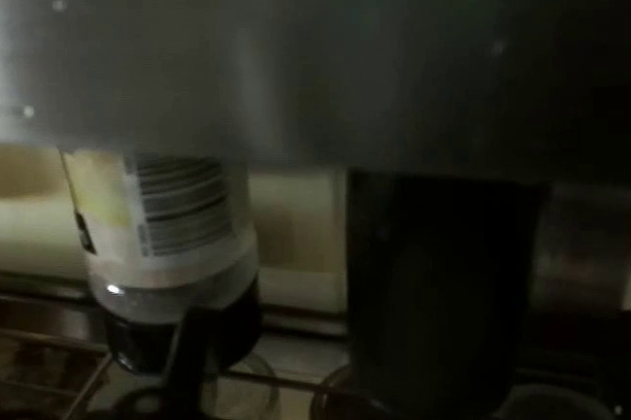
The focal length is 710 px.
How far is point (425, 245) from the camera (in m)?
0.142
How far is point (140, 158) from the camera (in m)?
0.149
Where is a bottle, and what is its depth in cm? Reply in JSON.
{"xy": [161, 207], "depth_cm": 15.6}
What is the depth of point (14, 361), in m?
0.230
